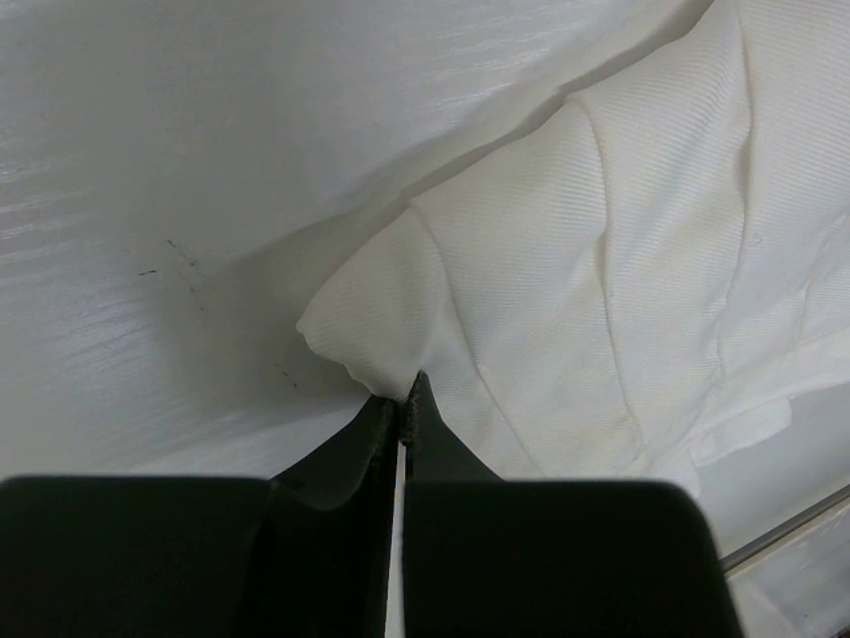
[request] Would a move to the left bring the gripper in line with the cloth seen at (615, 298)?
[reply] no
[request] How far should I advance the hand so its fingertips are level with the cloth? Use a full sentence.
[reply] Along the tool axis, the cloth sits beyond the tool tip by 2cm.
